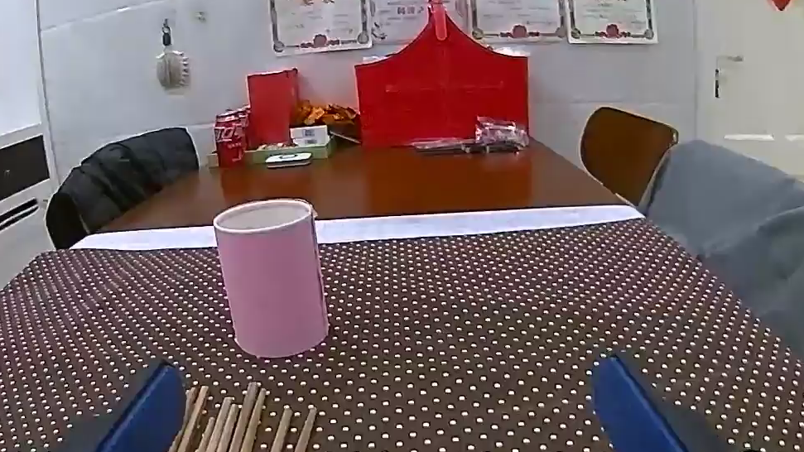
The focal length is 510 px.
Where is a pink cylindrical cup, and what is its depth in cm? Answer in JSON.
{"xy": [265, 242], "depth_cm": 36.5}
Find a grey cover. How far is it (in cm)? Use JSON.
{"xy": [771, 238], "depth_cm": 45.6}
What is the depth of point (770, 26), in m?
1.344
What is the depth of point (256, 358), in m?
0.394
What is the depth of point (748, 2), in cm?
132.0
